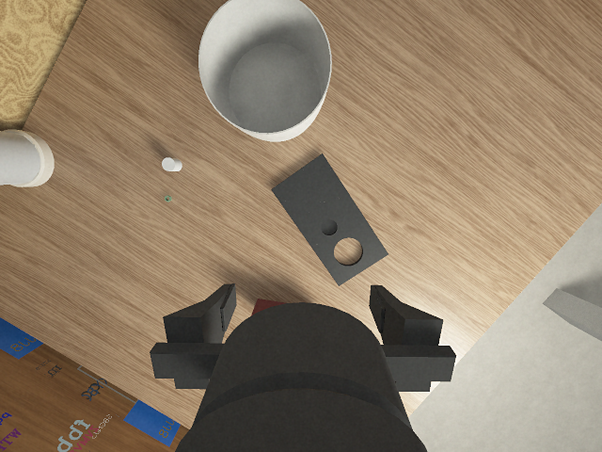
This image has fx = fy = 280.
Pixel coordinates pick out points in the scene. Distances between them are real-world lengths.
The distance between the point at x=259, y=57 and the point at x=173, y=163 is 8 in.
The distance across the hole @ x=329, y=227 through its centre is 1 in.
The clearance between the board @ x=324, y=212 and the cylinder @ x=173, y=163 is 6 in.
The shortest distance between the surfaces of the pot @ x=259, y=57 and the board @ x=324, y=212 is 2 in.
